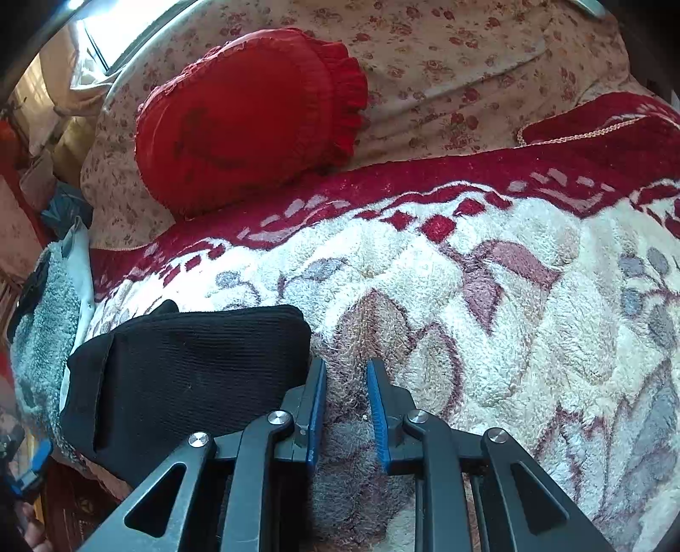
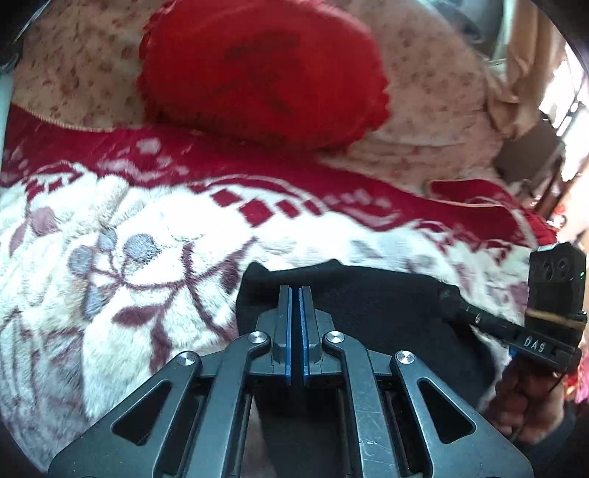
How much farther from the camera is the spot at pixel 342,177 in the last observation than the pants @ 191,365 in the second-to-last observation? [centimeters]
18.1
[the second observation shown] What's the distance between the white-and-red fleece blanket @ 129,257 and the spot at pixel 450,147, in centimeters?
73.4
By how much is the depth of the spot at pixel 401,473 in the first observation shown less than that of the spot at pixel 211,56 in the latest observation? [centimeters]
13.7
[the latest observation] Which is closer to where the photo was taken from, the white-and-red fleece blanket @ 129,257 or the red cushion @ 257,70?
white-and-red fleece blanket
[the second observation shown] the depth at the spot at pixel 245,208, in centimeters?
18.9
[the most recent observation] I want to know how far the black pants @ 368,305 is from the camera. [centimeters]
13.2
